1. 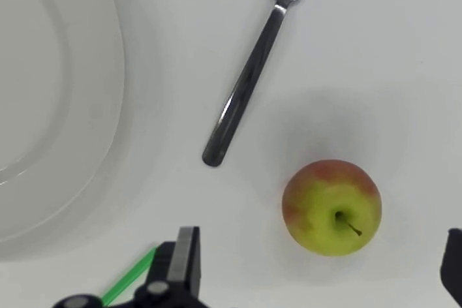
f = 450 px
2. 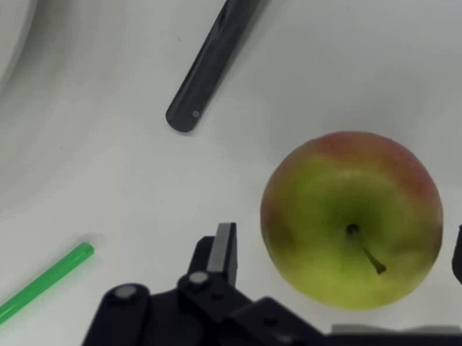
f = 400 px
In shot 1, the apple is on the right.
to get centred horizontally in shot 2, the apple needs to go left.
